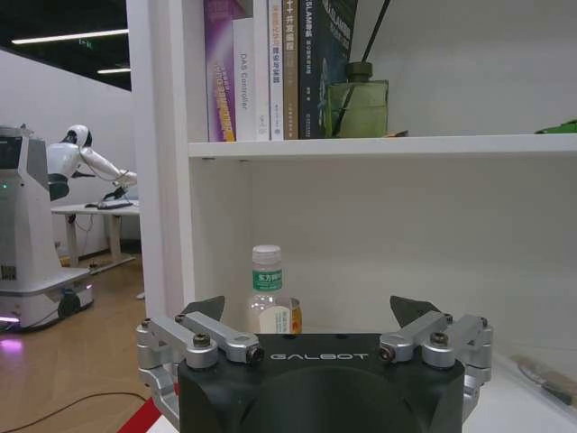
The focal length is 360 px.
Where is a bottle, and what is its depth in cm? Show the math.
Position in the image: (357, 103)
Endpoints: (328, 100), (387, 100)
Size in pixels = 387 − 328 = 59 px
Physical size ≈ 8.4 cm
Depth = focal length × physical size ÷ size in pixels = 360 × 8.4 ÷ 59 = 51.3 cm
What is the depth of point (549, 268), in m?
0.597
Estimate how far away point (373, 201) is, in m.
0.650
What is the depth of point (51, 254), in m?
2.489
